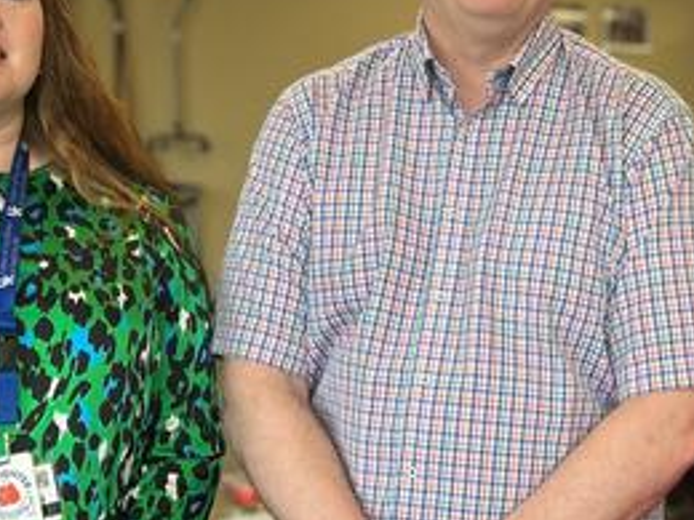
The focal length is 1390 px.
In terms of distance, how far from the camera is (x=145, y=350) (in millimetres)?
1605

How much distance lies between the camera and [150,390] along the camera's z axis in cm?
162

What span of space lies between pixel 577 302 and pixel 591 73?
28 centimetres

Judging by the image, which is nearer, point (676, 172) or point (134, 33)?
point (676, 172)

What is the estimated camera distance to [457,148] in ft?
5.20

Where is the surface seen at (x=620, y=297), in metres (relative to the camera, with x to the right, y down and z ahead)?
(0.30, 0.04, 1.50)

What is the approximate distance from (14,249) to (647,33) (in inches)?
264

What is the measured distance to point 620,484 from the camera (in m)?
1.44

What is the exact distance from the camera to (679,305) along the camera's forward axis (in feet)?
4.80

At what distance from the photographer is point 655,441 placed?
1.46m

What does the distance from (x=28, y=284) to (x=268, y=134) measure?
12.7 inches

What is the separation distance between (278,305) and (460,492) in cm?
30

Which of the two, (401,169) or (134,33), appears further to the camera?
(134,33)

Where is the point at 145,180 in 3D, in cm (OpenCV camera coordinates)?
(-25, -10, 178)

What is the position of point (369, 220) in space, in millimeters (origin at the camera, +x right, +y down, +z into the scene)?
(27, -45, 1574)

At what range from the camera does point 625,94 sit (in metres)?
1.56

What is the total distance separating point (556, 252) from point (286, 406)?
348 millimetres

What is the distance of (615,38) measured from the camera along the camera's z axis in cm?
775

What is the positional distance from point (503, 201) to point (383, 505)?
0.36 meters

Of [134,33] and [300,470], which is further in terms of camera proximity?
[134,33]

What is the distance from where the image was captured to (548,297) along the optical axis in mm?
1494
